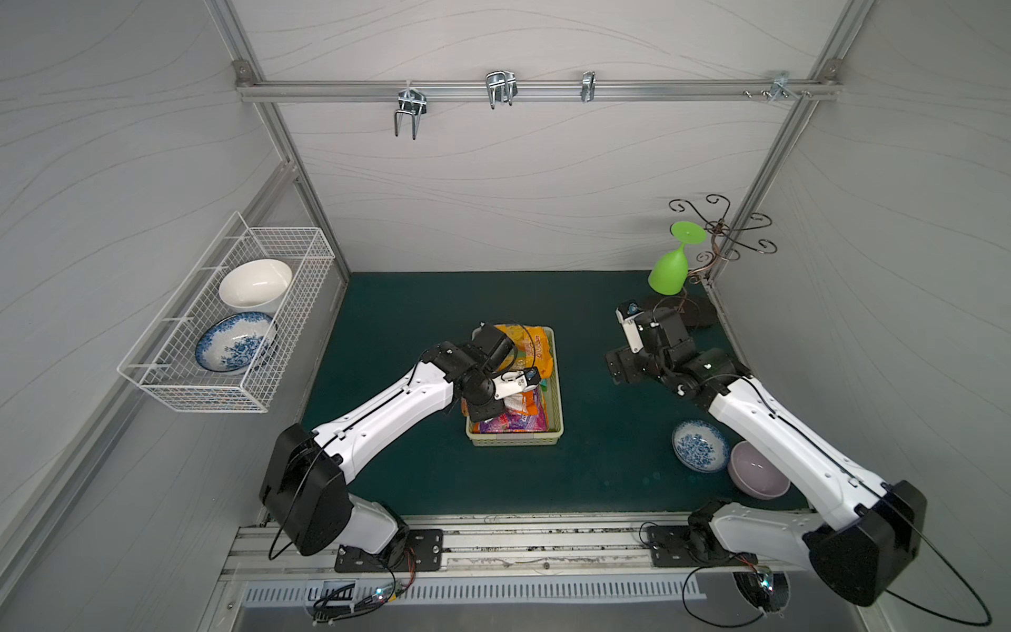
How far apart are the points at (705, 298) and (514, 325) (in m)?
0.642
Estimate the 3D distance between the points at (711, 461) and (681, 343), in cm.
42.4
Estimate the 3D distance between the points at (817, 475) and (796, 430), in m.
0.052
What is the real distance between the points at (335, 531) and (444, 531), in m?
0.389
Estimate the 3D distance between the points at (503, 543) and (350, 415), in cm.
48.3
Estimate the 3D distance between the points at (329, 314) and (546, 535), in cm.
87.5
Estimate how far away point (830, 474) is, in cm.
42.9
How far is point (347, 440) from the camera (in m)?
0.445
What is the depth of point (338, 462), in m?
0.424
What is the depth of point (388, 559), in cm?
65.4
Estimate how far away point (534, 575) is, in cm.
72.8
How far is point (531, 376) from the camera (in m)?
0.727
